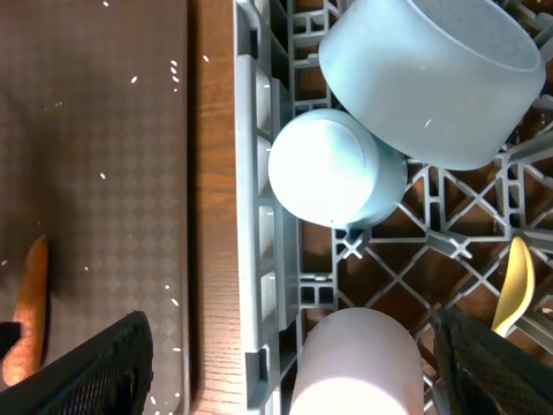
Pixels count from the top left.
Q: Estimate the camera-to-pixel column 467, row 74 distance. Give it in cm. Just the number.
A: 15.9
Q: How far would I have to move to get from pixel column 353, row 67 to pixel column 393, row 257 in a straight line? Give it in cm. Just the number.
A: 14.3
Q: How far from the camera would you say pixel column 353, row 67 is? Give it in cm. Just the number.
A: 17.7
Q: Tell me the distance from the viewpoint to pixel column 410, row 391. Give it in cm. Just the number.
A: 16.7
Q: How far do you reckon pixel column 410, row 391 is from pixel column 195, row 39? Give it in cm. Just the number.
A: 29.9
